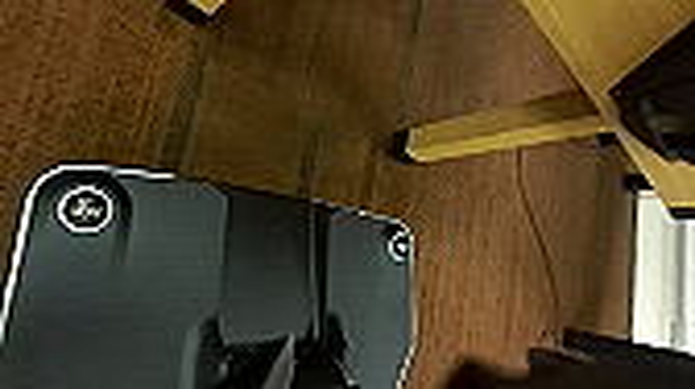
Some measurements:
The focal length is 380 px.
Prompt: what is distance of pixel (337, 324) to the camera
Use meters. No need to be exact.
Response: 0.63m

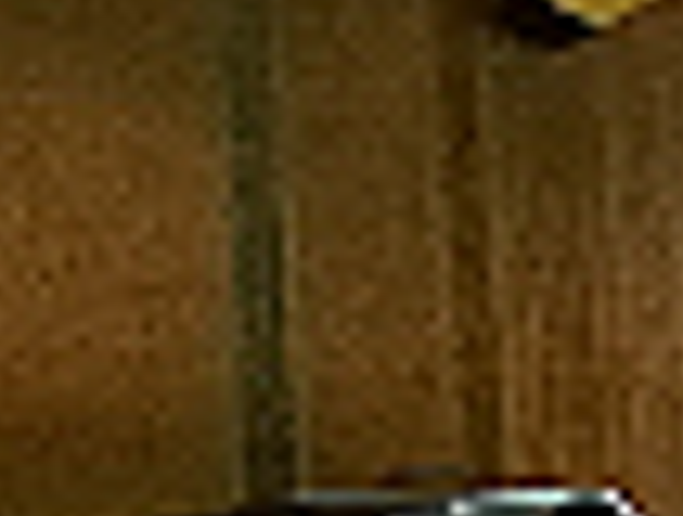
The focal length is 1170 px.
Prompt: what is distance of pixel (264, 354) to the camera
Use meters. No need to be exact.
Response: 0.96m

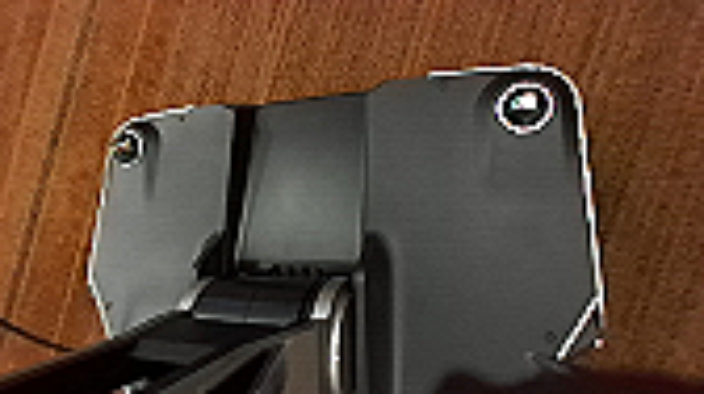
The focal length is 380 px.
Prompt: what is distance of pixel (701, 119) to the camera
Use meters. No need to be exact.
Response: 0.57m

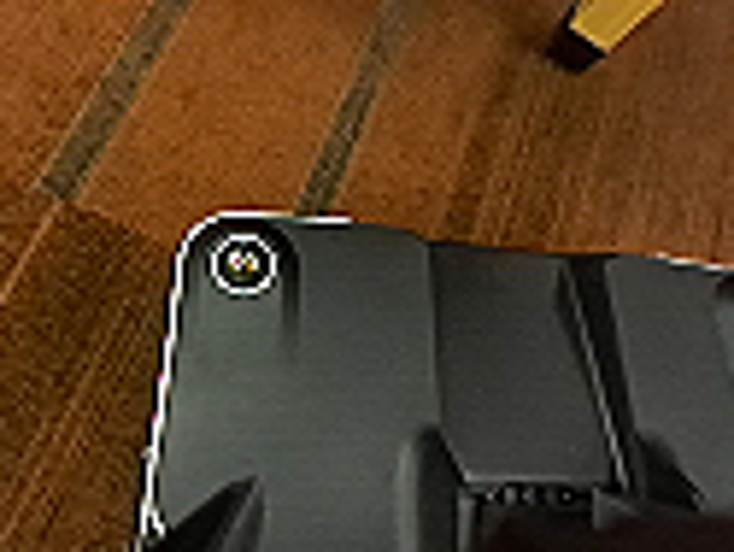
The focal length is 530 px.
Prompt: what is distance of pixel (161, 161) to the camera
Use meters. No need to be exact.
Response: 0.74m

